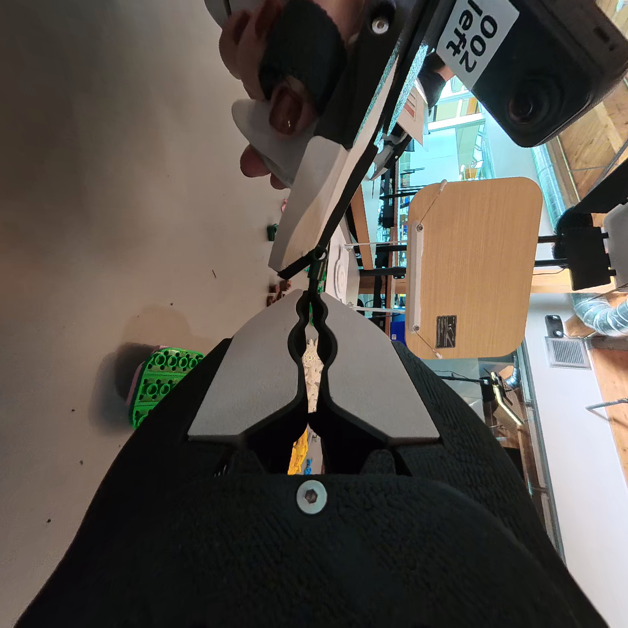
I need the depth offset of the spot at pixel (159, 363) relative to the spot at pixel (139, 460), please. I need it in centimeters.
About 8.5 cm.
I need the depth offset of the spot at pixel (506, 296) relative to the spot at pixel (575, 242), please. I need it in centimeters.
About -17.2 cm.
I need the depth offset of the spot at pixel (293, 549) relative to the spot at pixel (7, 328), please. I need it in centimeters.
About -5.6 cm.
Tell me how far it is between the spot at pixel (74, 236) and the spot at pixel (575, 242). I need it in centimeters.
About 98.3 cm.
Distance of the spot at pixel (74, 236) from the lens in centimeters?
About 11.9 cm.
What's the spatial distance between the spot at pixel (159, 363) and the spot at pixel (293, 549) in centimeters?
About 13.1 cm.
